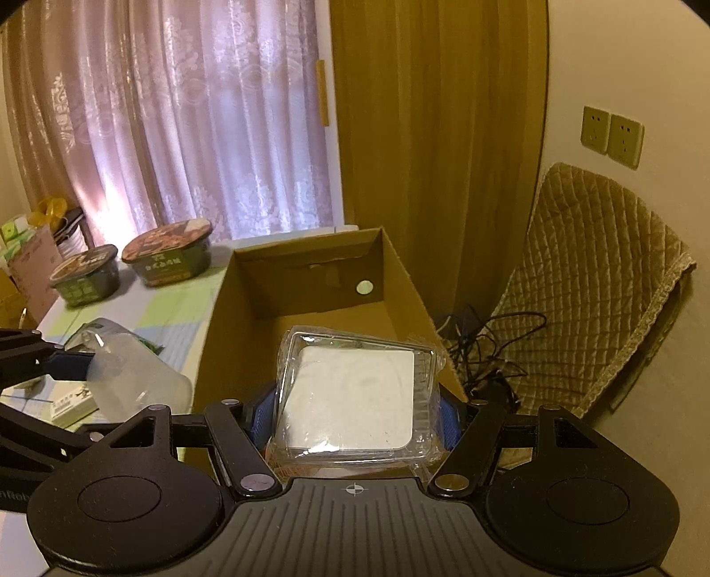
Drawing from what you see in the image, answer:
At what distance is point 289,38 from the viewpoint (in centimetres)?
103.5

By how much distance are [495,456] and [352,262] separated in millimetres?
411

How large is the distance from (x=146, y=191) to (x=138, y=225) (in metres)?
0.188

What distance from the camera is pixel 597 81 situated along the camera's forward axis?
0.404 m

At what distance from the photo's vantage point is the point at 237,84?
1.148 metres

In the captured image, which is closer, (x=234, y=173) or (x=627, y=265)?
(x=627, y=265)

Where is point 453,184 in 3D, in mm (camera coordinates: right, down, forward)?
(232, -284, 709)

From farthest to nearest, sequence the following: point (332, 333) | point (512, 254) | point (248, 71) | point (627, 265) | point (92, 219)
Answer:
1. point (92, 219)
2. point (248, 71)
3. point (512, 254)
4. point (627, 265)
5. point (332, 333)

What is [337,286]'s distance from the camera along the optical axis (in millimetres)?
489

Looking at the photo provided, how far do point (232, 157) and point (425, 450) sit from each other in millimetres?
1587

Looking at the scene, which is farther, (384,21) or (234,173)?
(234,173)

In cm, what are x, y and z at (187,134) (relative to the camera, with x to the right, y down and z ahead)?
(-76.5, -79.7, 124.4)

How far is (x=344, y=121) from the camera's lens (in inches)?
23.58

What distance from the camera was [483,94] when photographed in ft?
1.891

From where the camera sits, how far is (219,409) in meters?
0.091

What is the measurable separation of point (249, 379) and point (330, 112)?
0.736m

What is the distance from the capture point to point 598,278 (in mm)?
486

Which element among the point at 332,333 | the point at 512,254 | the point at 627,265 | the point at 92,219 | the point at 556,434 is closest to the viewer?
the point at 556,434

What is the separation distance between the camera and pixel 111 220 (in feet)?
4.462

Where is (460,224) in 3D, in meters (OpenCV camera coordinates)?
(0.266, -0.205, 0.781)

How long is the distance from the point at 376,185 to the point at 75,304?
74.6 centimetres

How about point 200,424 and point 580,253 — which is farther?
point 580,253

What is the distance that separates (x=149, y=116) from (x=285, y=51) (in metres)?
0.682
